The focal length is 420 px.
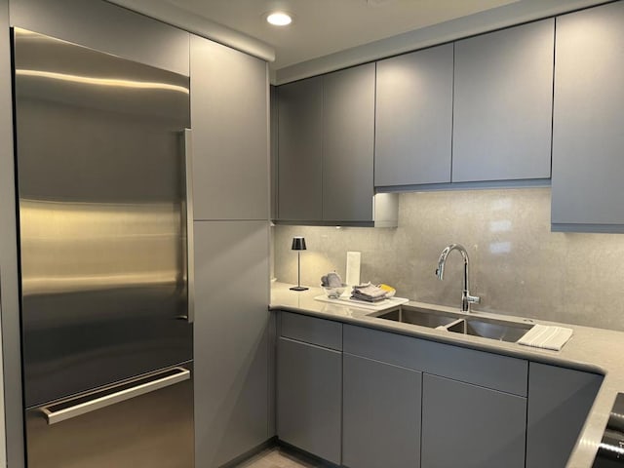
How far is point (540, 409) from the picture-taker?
1.67 metres

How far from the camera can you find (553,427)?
5.40 feet

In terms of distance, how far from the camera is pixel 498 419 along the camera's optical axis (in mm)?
1771

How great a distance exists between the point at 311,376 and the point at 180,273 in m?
0.98

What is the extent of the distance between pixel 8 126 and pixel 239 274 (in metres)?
1.25

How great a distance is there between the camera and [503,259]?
2.34 m

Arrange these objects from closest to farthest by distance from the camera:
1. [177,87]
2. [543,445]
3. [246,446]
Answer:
[543,445]
[177,87]
[246,446]

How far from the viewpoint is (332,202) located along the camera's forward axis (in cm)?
268

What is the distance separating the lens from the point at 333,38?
238cm

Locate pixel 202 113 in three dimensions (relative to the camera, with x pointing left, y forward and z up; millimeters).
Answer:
(551, 2131, 605)

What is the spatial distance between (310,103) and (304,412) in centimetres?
192

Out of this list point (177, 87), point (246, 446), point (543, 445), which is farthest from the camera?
point (246, 446)

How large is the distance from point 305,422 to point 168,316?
1070 millimetres

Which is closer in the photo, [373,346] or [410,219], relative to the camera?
[373,346]

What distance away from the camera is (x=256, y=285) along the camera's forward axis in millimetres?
2477

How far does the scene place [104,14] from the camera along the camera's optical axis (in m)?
1.73

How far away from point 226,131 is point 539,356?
1.79 metres

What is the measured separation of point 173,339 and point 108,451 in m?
0.51

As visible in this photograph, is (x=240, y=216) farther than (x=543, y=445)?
Yes

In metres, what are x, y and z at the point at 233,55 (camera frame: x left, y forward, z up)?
(0.42, 2.29, 0.96)

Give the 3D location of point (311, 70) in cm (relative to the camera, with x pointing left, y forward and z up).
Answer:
(0, 274, 106)

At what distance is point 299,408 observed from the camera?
8.22 ft

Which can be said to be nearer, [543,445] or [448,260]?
[543,445]
